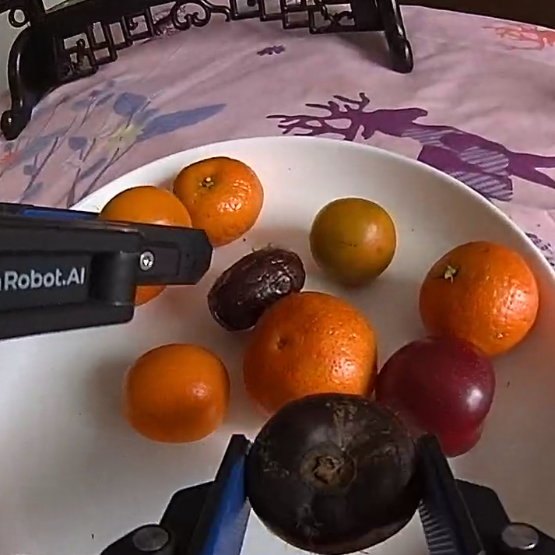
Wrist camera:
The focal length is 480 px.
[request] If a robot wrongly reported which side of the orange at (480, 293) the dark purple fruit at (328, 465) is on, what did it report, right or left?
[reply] right
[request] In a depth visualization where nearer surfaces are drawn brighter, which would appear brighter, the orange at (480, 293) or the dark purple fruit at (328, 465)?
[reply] the dark purple fruit
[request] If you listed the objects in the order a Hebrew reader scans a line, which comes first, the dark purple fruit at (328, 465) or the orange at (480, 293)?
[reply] the orange
